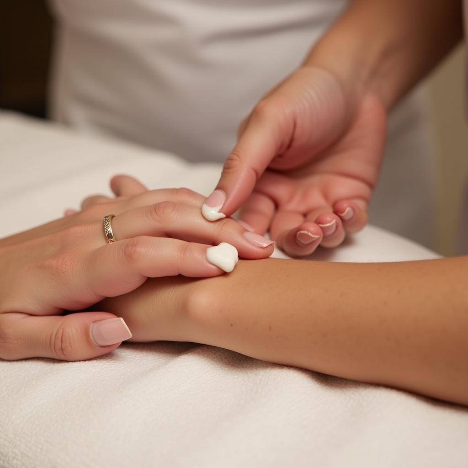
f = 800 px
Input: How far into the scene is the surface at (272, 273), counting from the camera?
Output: ~31.5 cm
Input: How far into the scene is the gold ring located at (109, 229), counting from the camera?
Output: ~33.3 cm
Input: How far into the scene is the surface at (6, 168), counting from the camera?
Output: ~46.4 cm
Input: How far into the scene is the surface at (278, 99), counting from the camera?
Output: ~36.9 cm
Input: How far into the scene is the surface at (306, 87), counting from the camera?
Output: ~38.4 cm
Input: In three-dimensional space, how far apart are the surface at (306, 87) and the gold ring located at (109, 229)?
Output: ~12.2 cm
